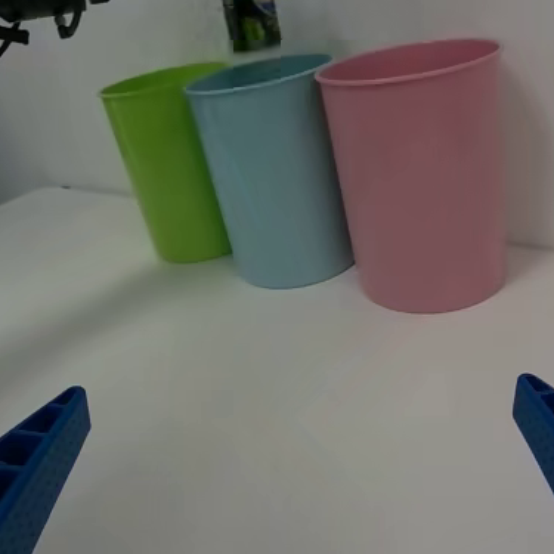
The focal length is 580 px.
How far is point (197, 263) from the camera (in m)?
0.691
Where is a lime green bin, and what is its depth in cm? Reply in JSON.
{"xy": [172, 160], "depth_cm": 63.2}
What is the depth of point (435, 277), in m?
0.491
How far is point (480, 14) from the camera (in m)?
0.510
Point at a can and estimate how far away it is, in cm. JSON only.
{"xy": [247, 2], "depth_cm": 51.1}
